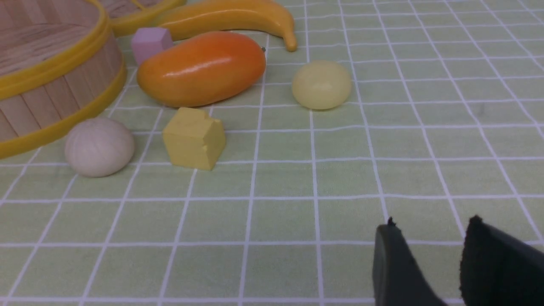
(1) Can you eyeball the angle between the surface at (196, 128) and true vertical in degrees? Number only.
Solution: 90
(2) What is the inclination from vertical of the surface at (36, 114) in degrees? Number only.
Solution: 0
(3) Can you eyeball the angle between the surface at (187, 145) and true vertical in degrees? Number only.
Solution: 1
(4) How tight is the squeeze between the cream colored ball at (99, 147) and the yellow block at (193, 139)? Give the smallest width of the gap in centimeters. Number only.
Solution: 2.9
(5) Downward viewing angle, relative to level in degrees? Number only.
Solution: 42
